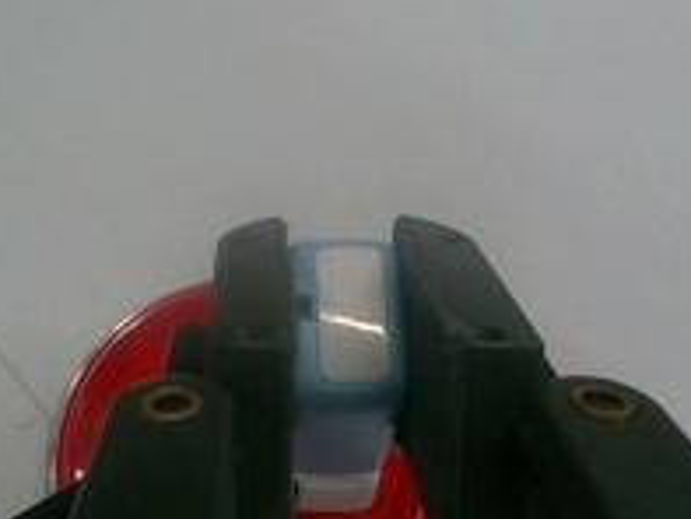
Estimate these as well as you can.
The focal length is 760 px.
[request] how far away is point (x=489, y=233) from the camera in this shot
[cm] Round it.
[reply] about 20 cm
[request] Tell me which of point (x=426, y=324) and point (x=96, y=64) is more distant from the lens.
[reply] point (x=96, y=64)
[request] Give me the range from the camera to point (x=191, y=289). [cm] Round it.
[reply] about 17 cm
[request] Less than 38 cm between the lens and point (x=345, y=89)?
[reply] yes
